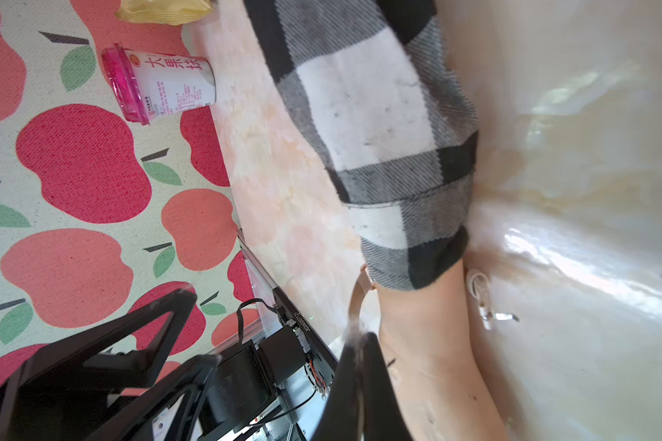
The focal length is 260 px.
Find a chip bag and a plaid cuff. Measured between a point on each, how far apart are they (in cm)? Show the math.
Chip bag: at (172, 2), depth ≈ 29.8 cm
Plaid cuff: at (380, 109), depth ≈ 8.3 cm
Difference across the image ≈ 29.0 cm
Depth difference = 29.8 − 8.3 = 21.5 cm
Distance = √(difference across the image² + depth difference²) = √(29.0² + 21.5²) = 36.1 cm
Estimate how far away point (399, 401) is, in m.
0.135
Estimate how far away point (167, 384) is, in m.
0.120
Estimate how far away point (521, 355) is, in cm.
12.4
